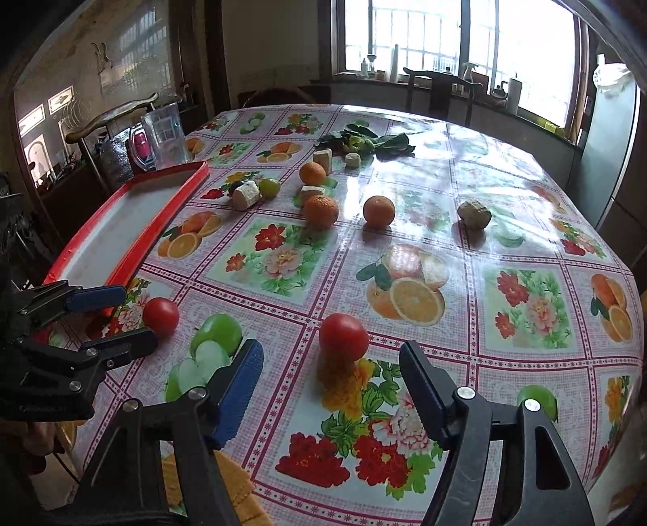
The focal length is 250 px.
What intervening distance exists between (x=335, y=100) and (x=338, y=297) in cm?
170.9

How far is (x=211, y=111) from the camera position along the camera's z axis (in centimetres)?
140.2

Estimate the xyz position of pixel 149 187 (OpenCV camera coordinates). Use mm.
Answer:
(-349, -177, 367)

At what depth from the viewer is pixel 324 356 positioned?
0.16 meters

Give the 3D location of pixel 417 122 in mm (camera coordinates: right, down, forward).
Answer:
(197, -347, 450)

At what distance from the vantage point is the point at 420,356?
0.313 ft

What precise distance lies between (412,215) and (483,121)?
4.717ft

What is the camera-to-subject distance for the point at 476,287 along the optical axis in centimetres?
19.6

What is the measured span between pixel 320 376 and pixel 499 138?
5.510 ft

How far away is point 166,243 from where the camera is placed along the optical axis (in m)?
0.25

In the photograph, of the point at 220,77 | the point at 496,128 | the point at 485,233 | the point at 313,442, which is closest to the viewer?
the point at 313,442

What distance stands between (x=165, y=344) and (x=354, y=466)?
0.17m

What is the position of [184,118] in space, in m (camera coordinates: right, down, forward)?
(-0.938, -1.036, 1.160)

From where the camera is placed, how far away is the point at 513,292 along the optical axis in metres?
0.19

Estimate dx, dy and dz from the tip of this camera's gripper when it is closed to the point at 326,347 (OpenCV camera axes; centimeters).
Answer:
(-0.3, 0.7, 2.4)

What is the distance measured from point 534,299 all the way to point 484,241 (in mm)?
89

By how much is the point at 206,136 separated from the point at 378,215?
49.2 cm

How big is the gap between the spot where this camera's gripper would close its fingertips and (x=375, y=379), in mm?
46

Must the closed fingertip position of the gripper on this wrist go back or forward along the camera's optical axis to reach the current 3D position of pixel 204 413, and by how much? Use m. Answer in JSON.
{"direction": "back", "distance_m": 0.064}

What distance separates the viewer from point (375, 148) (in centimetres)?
38.4

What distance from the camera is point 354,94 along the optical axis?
130.1cm

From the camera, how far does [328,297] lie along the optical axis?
0.20 meters

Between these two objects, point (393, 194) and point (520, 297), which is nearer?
point (520, 297)

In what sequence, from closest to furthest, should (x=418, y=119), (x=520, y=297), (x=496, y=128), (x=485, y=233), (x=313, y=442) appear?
(x=313, y=442), (x=520, y=297), (x=485, y=233), (x=418, y=119), (x=496, y=128)

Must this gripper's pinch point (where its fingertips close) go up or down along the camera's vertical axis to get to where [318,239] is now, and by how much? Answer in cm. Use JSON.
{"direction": "up", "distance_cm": 7.5}

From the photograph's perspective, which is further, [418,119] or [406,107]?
[406,107]

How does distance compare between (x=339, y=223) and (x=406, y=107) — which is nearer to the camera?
(x=339, y=223)
